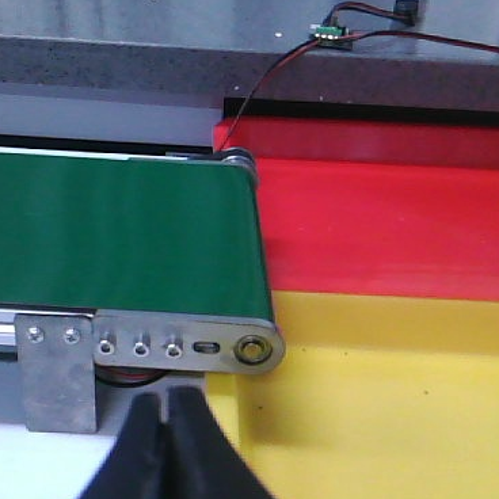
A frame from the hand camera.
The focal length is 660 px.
Of the gripper's left or right sides in the wrist camera view, which one has the metal bracket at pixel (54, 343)? left
Relative to the gripper in the camera image, which side does the metal bracket leave unoccupied, left or right? right
Would swinging the camera right bring the yellow tray at pixel (423, 431) closer to the middle of the image? yes
